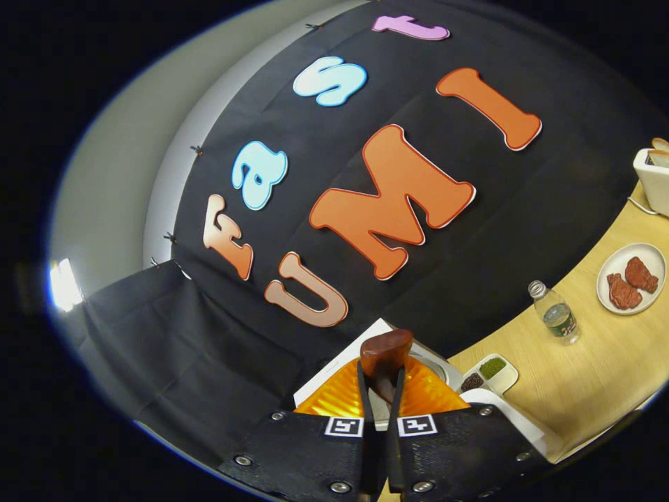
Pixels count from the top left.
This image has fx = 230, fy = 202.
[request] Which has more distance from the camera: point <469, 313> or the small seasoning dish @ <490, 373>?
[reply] Point <469, 313>
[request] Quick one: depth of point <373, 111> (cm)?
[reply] 46.4 centimeters
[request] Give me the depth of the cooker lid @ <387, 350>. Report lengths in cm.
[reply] 10.0 centimeters
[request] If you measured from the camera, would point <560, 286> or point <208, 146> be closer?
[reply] Point <560, 286>
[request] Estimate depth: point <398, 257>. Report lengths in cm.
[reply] 56.7 centimeters
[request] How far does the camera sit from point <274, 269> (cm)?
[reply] 75.8 centimeters
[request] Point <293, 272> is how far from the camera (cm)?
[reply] 72.4 centimeters
